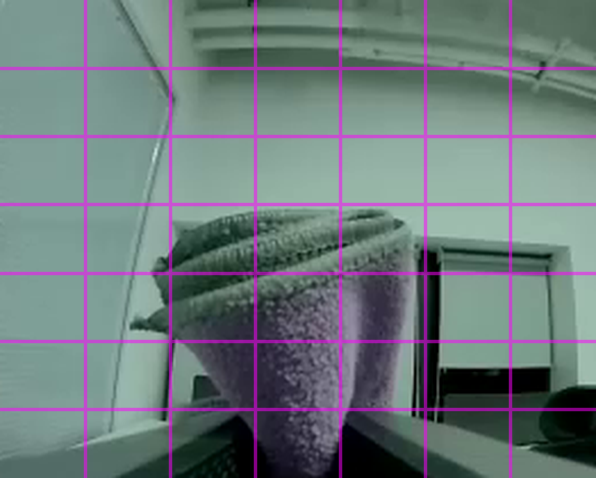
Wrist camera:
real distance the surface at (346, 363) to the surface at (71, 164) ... 53 inches.
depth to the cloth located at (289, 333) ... 3 inches.
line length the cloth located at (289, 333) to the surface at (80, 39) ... 57 inches.
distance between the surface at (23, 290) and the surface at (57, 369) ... 13 inches.
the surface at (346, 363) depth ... 4 inches.
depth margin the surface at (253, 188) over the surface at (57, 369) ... 33 inches.
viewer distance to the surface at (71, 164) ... 44 inches.
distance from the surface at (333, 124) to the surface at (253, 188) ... 24 inches.
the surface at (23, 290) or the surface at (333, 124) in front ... The surface at (23, 290).
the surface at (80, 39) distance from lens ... 41 inches.
